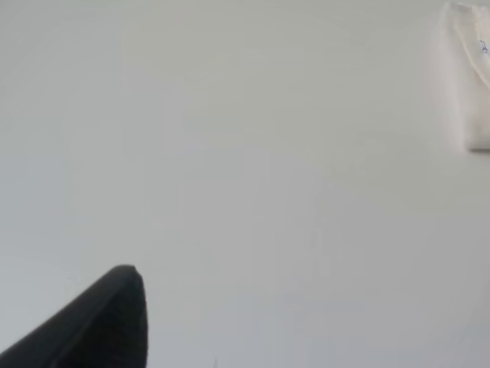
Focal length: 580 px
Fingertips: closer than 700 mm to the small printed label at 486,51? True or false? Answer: true
